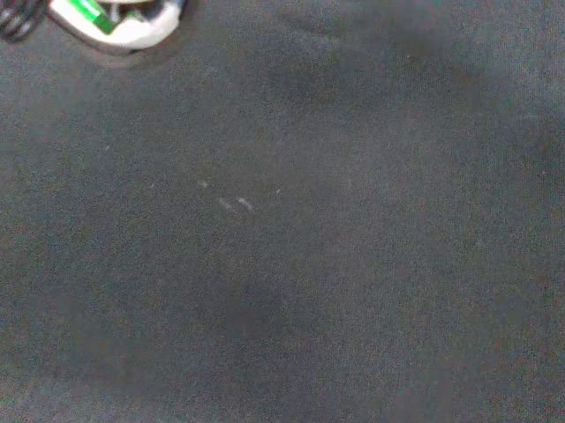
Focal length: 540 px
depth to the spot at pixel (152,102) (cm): 18.3
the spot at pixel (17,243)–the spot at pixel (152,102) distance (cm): 6.2
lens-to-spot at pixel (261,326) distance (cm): 16.0
